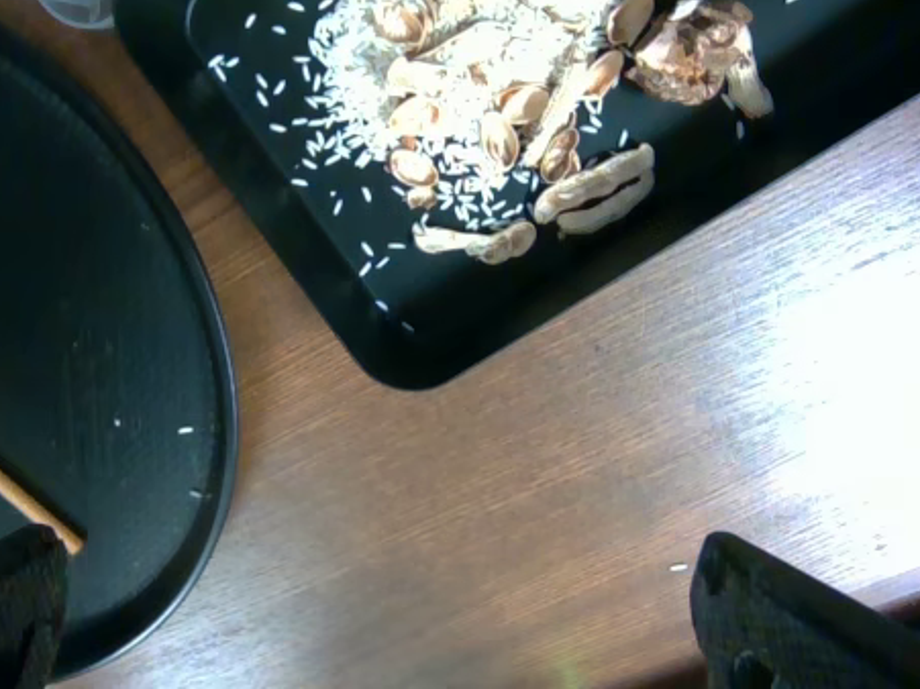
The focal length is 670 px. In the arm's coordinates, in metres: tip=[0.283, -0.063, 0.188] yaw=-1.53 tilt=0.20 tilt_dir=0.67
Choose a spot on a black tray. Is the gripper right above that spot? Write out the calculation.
Black tray: pixel (900, 15)
Where the gripper would land: (432, 283)
Error right in the image: about 0.161 m
Error up in the image: about 0.102 m
Image right, in the arm's axes = (cos(yaw), sin(yaw)) = (cos(-1.53), sin(-1.53)) = (0.041, -0.999)
Image up, in the arm's axes = (-sin(yaw), cos(yaw)) = (0.999, 0.041)
Move = error right * image right + error up * image up = 0.161 * (0.041, -0.999) + 0.102 * (0.999, 0.041) = (0.108, -0.157) m
Goal = tip + move = (0.283, -0.063) + (0.108, -0.157) = (0.391, -0.220) m
Distance to move = sqrt(0.108^2 + (-0.157)^2) = 0.191 m
Lined up (within 0.02 m)? 0.191 >= 0.02, so no
